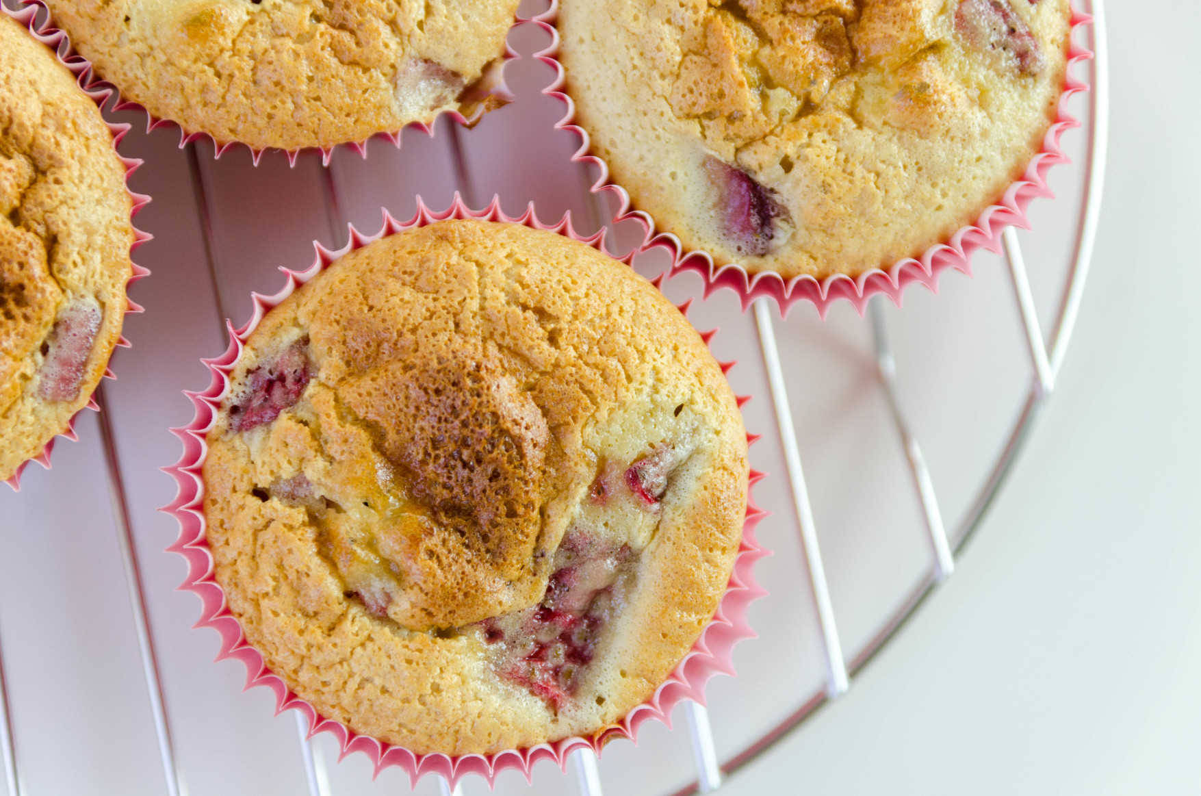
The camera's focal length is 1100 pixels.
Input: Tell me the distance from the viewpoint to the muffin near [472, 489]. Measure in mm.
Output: approximately 123 mm
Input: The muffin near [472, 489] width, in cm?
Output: approximately 6.2 cm
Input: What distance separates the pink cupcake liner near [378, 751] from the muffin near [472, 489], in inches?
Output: approximately 1.4 in
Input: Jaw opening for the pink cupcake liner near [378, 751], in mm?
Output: approximately 71 mm
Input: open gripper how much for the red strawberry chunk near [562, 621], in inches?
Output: approximately 0.5 in
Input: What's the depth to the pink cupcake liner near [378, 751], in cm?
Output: approximately 13.0 cm
